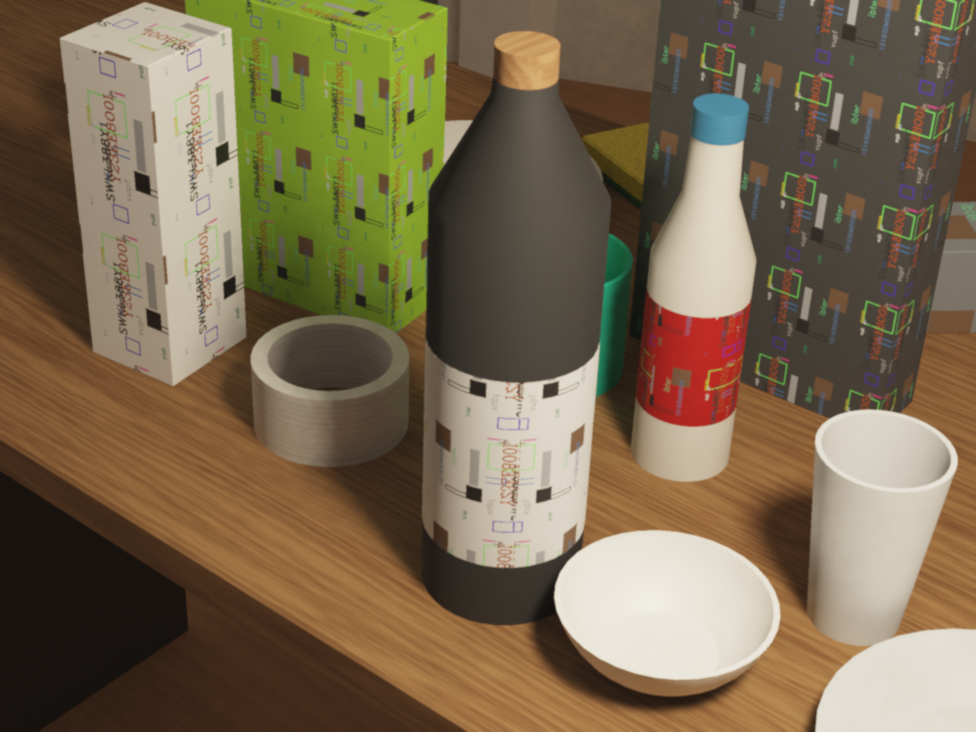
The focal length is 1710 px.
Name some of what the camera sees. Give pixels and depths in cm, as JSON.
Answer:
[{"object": "cup", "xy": [872, 520], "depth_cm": 85.3}, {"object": "bowl", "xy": [666, 611], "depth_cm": 91.9}]

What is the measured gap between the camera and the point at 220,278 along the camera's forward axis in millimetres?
1094

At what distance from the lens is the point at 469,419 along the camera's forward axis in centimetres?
84.4

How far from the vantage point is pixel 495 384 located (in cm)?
82.8

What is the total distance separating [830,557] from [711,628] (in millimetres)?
75

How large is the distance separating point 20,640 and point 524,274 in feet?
4.67

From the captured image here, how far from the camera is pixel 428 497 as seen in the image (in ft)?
2.95

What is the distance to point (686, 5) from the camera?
102.0 cm

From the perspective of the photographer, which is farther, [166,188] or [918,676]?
[166,188]

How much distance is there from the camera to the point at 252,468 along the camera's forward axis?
1.02 metres

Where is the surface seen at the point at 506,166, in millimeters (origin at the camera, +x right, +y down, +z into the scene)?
(8, -91, 782)

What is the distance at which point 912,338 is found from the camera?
3.472 ft

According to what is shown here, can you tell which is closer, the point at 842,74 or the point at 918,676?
the point at 918,676

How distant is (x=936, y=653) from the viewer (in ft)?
2.89

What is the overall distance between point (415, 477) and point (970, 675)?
0.34 metres

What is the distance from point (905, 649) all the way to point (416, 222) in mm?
434

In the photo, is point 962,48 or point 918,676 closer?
point 918,676

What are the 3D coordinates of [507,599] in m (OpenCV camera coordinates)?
(0.010, 0.123, 0.901)
